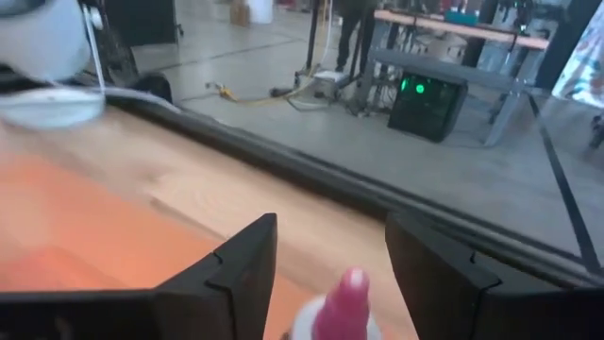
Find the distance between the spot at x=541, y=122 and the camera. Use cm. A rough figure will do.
310cm.
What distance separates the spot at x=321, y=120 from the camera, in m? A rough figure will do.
2.55m.
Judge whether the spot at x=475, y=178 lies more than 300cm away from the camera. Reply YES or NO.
NO.
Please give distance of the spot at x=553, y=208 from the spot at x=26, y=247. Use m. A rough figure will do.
2.39m.
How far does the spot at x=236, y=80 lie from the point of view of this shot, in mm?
3070mm.
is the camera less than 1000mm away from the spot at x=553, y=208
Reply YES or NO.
NO.
